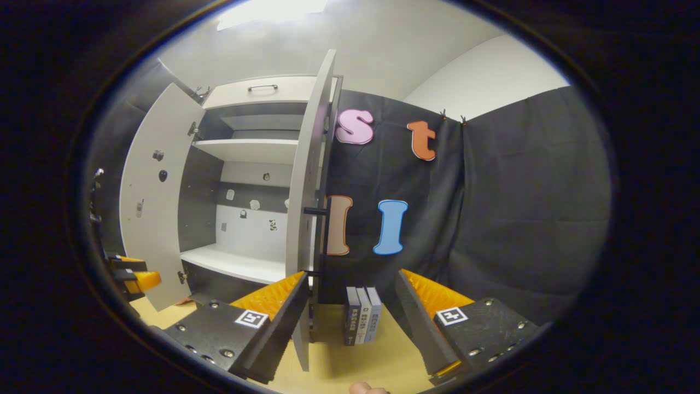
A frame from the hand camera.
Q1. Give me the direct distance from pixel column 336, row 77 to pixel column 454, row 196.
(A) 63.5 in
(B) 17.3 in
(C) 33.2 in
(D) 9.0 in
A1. C

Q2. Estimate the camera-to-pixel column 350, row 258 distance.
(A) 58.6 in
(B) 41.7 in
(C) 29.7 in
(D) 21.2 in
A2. C

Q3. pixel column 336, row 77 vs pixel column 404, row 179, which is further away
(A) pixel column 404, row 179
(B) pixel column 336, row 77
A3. A

